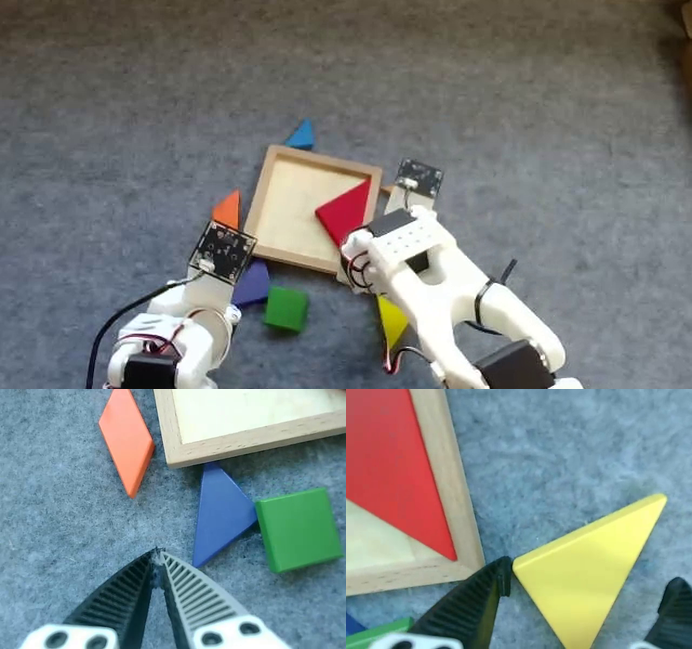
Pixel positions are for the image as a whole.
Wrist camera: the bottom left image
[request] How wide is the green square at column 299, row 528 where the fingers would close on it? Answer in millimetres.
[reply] Around 34 millimetres, I'd say.
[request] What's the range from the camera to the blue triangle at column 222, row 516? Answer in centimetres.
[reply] It's about 12.5 centimetres away.
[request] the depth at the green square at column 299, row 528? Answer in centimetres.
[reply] Its depth is about 11.2 centimetres.
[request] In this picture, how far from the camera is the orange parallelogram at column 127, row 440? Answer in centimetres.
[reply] Looks like 13.7 centimetres.
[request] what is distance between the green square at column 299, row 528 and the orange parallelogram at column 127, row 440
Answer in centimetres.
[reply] Looks like 9.9 centimetres.
